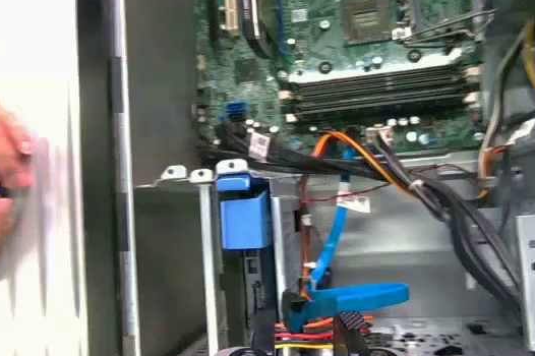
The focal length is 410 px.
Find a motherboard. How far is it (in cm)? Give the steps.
Pixel: (334, 26)
Opposite edges: (196, 39), (480, 39)
Size in the image = 480 - 196 = 284 px
Actual size ≈ 24.1 cm
Distance from the camera = focal length × actual size / size in the image = 410 × 24.1 / 284 = 34.8 cm
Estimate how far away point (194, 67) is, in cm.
35.3
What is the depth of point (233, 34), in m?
0.353
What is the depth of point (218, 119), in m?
0.352
